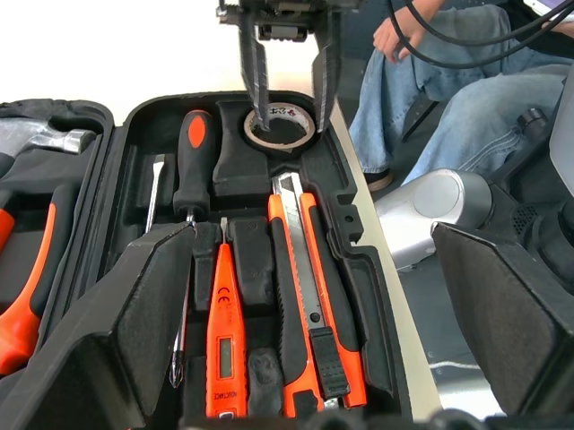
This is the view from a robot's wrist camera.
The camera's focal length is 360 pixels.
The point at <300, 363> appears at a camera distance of 0.156 m.
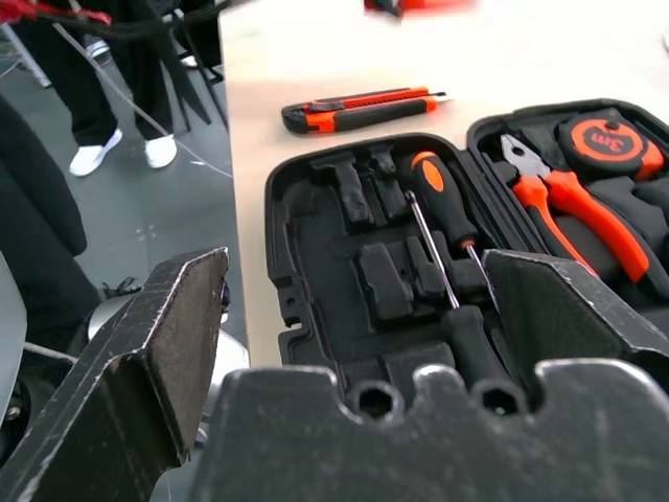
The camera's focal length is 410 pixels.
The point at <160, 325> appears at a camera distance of 0.062 m.
